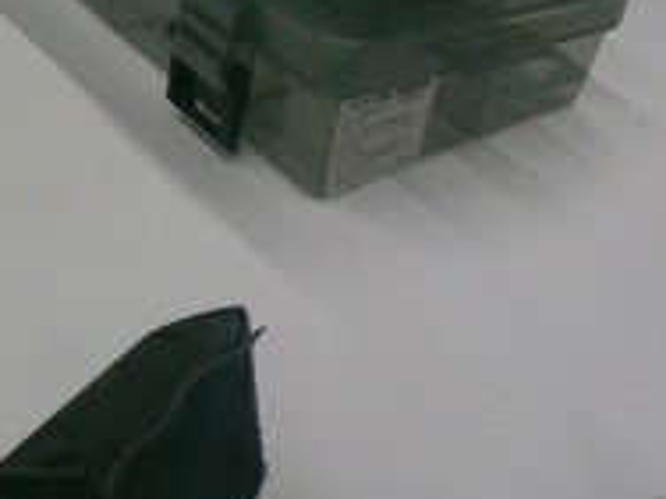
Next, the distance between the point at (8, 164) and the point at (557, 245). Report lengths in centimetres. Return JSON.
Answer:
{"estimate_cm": 14.0}
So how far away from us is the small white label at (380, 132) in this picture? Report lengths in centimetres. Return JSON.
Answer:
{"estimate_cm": 20.8}
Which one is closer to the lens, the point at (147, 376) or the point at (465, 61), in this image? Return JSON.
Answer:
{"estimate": "point at (147, 376)"}
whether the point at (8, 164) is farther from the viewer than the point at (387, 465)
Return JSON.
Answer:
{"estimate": true}
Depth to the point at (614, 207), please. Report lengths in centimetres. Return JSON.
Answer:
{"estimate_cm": 23.3}
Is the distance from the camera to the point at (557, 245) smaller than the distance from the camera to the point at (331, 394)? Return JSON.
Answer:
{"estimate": false}
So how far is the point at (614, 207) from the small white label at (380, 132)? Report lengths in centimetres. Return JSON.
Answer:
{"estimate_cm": 8.1}
